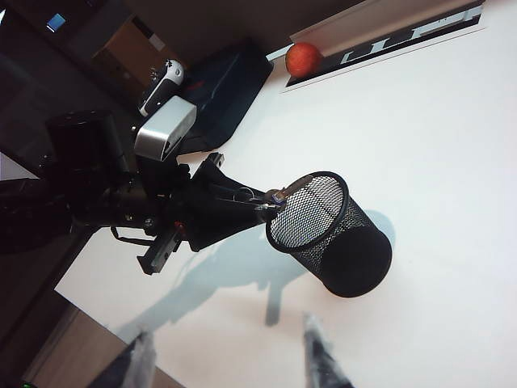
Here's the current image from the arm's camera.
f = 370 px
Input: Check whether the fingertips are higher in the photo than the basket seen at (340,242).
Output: No
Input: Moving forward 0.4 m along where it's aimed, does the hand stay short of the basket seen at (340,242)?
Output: No
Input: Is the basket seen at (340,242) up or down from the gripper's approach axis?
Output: Down
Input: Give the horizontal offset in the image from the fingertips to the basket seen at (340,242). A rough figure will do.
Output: 0.07 m right
